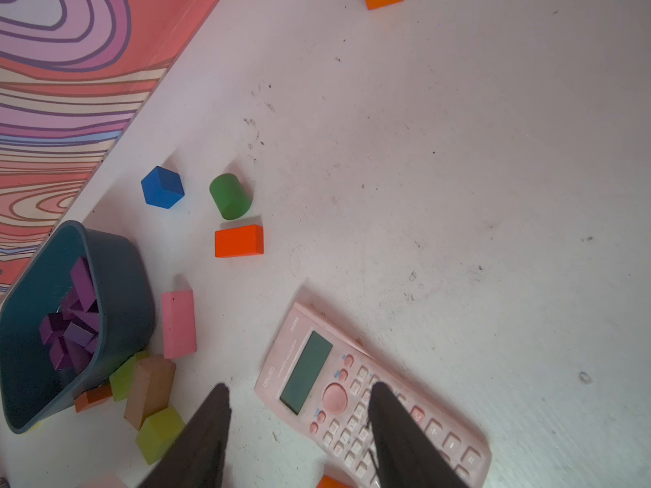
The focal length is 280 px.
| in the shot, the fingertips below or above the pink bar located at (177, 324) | below |
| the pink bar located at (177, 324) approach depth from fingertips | 15.2 centimetres |
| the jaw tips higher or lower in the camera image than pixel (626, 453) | higher |
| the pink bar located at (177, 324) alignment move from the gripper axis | left by 12.4 centimetres, down by 10.6 centimetres |
